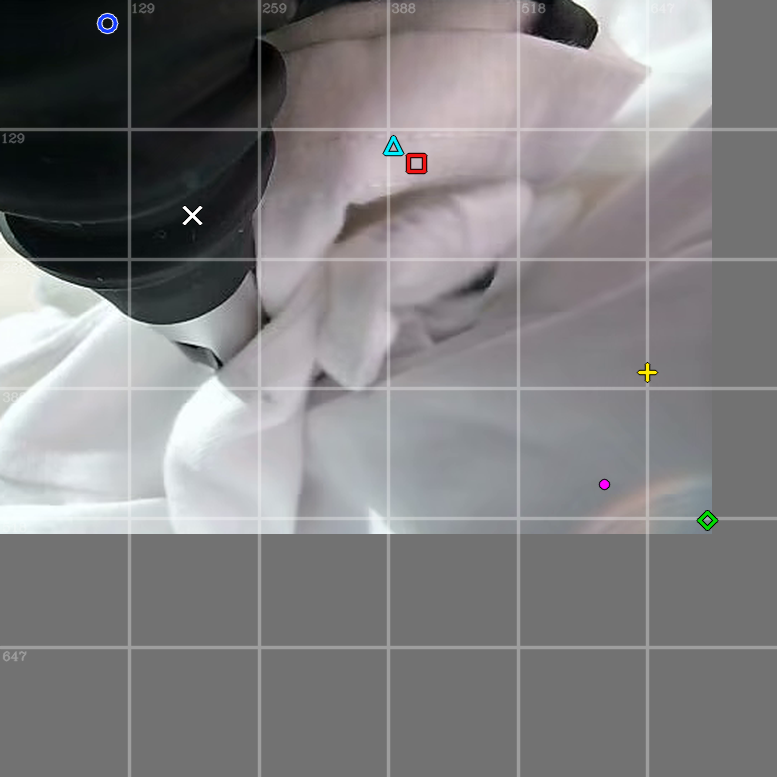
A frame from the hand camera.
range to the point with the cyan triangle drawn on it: 8 cm
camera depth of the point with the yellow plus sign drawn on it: 10 cm
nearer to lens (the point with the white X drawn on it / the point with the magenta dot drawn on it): The point with the white X drawn on it
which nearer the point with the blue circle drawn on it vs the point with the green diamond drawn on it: The point with the blue circle drawn on it
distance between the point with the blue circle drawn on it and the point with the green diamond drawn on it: 13 cm
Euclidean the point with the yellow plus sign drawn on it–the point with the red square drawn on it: 7 cm
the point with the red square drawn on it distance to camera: 8 cm
